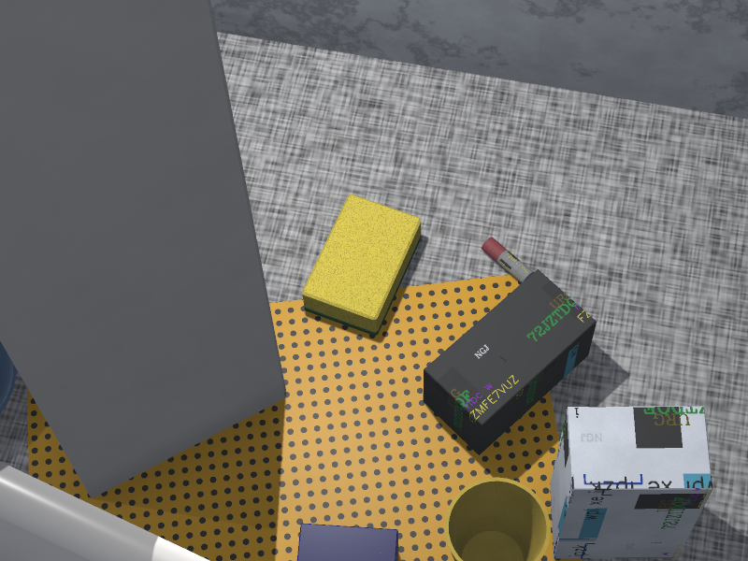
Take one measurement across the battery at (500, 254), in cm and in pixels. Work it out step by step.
Actual size ≈ 4.9 cm
Opposite edges: (485, 241), (527, 277)
Size in the image = √((527 − 485)² + (277 − 241)²) = 55 px
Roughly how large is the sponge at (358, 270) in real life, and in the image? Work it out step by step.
Actual size ≈ 11.0 cm
Opposite edges: (336, 321), (387, 207)
Size in the image = √((387 − 336)² + (321 − 207)²) = 125 px
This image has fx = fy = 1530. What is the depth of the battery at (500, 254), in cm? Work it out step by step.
Depth = focal length × actual size / size in the image = 1530 × 4.9 / 55 = 136.3 cm
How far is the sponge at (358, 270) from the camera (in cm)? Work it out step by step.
Depth = focal length × actual size / size in the image = 1530 × 11.0 / 125 = 134.6 cm
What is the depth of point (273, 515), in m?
1.245
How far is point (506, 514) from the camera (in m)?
1.202
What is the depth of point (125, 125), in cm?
86.1
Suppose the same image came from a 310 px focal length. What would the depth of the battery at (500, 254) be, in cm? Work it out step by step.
Depth = focal length × actual size / size in the image = 310 × 4.9 / 55 = 27.6 cm
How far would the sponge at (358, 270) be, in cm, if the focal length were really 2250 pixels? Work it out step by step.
Depth = focal length × actual size / size in the image = 2250 × 11.0 / 125 = 198.0 cm
